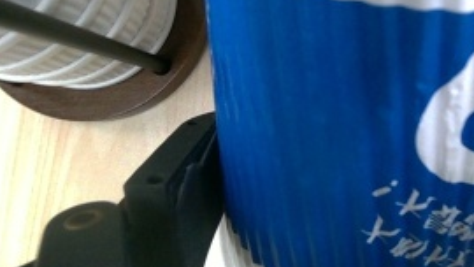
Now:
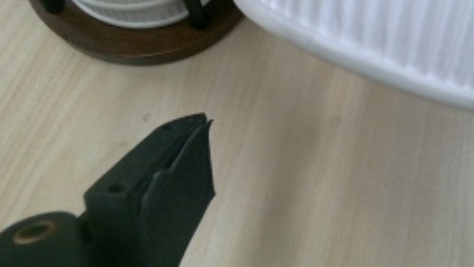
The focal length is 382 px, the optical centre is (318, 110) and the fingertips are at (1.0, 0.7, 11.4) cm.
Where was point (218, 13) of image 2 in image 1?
[177, 50]
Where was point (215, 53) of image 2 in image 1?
[187, 89]
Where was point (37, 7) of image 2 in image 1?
[1, 84]
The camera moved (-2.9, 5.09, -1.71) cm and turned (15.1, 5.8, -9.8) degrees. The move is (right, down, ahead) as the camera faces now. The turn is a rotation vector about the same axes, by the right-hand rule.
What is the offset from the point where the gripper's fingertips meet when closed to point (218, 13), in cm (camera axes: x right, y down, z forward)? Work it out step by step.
In image 1: (177, 50)
Lens distortion: small
With the camera's turn undone = (177, 50) rotated by (-15.1, -5.8, 9.8) degrees = (138, 123)
Parallax in y = 123 - 13 = 110 px
Pixels from centre = 123 - 110 = 13 px
Depth = (focal length * move down - pixels from centre * move ahead) / parallax = (382 * 5.09 - 13 * (-1.71)) / 110 = (1944.38 - (-22.23)) / 110 = 1966.61 / 110 = 17.9 cm
Right of the camera = (x - centre x) * depth / focal length = (218 - 318) * 17.9 / 382 = -4.7 cm
Down from the camera = (y - centre y) * depth / focal length = (13 - 110) * 17.9 / 382 = -4.5 cm
Offset = (right, down, depth) - fingertips = (-4.7, -4.5, 17.9) - (1.0, 0.7, 11.4) = (-5.7, -5.2, 6.5) cm
Would closing now pinch that exact spot? no
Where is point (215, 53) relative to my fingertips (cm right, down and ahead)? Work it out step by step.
In image 1: (187, 89)
Lens distortion: small
With the camera's turn undone = (187, 89) rotated by (-15.1, -5.8, 9.8) degrees = (137, 165)
Parallax in y = 165 - 53 = 112 px
Pixels from centre = 165 - 110 = 55 px
Depth = (focal length * move down - pixels from centre * move ahead) / parallax = (382 * 5.09 - 55 * (-1.71)) / 112 = (1944.38 - (-94.05)) / 112 = 2038.43 / 112 = 18.2 cm
Right of the camera = (x - centre x) * depth / focal length = (215 - 318) * 18.2 / 382 = -4.9 cm
Down from the camera = (y - centre y) * depth / focal length = (53 - 110) * 18.2 / 382 = -2.7 cm
Offset = (right, down, depth) - fingertips = (-4.9, -2.7, 18.2) - (1.0, 0.7, 11.4) = (-5.9, -3.4, 6.8) cm
Would closing now pinch that exact spot? no
